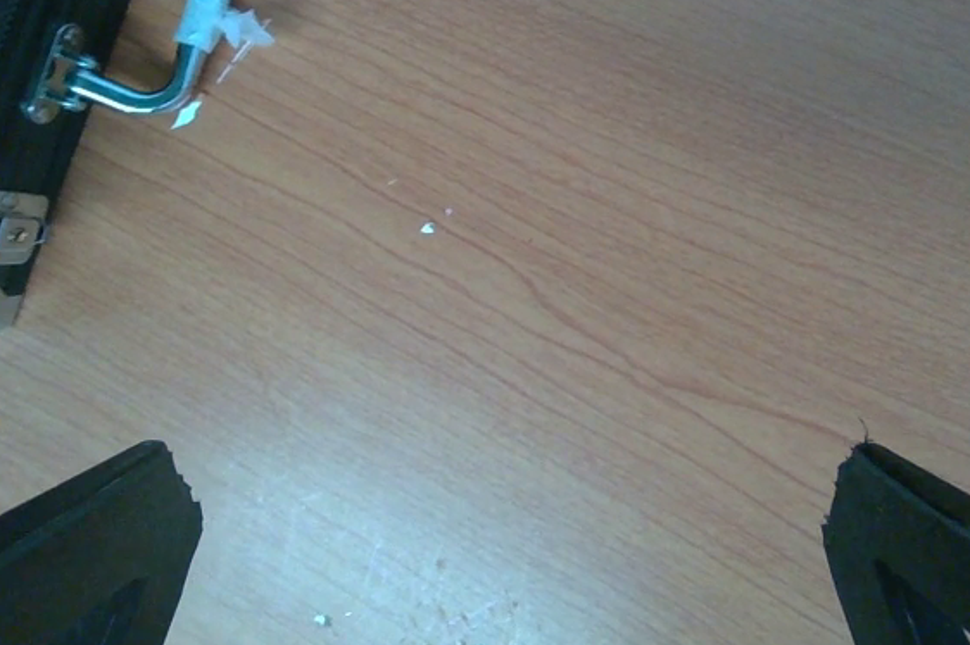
the handle depth along approach from the jaw tips: 0.154 meters
sideways move to the handle: left by 0.144 meters
gripper line to the handle, vertical (wrist cam): up by 0.020 meters
